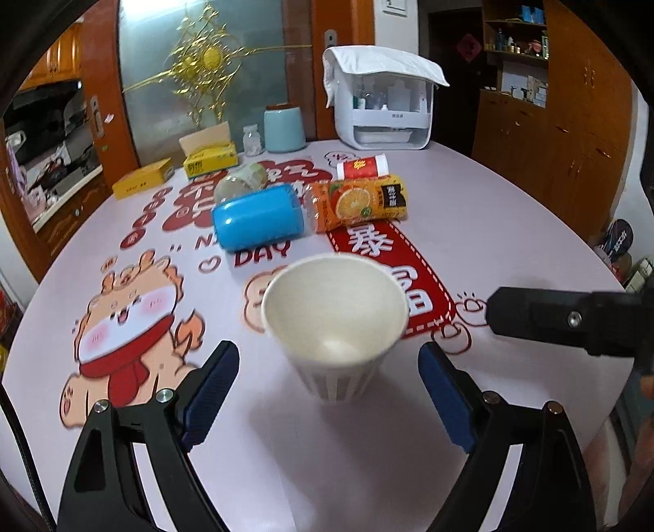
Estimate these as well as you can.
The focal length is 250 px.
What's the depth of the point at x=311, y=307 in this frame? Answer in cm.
Approx. 15.5 cm
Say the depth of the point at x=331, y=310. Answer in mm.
Approx. 161 mm
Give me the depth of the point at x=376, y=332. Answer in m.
Approx. 0.151 m
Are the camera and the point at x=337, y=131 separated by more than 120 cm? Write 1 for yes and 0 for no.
0
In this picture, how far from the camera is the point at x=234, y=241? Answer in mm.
Approx. 267 mm
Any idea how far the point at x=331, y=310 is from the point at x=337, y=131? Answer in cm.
Approx. 63.3 cm
